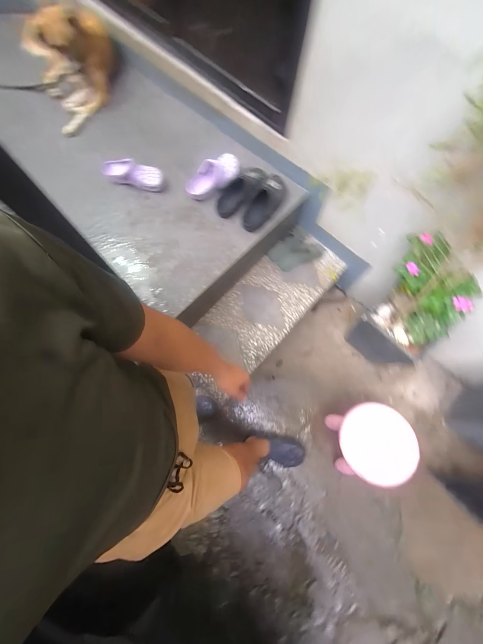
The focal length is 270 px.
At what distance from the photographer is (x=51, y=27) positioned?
1.07 meters

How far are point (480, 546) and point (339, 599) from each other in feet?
1.92

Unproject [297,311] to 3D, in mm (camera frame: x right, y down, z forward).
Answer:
(265, -54, 1255)

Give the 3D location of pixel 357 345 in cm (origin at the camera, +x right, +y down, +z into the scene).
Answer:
(60.7, 11.8, 140.1)

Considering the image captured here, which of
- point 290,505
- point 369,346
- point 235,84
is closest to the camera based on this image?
point 235,84

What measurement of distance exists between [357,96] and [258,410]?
1316 mm

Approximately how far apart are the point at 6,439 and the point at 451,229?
1088 mm

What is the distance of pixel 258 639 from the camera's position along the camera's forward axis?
3.587 ft

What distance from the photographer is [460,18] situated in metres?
0.98

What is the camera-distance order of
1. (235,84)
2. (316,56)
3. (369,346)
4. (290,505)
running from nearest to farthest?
(316,56)
(235,84)
(290,505)
(369,346)

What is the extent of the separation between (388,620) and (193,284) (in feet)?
4.98

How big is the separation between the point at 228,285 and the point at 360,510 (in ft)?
3.83

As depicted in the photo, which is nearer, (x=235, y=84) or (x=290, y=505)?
(x=235, y=84)

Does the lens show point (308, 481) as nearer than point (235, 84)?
No

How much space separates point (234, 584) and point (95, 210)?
1699 mm

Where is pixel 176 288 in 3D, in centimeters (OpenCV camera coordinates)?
(-25.7, -13.5, 104.5)

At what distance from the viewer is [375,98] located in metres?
0.87

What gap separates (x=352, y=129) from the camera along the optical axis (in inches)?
35.70

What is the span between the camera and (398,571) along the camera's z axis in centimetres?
110.3

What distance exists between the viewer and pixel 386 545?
114.0 cm

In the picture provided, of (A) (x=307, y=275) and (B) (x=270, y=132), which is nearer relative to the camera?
(B) (x=270, y=132)

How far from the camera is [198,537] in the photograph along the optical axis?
3.922ft

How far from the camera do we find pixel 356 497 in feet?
4.01
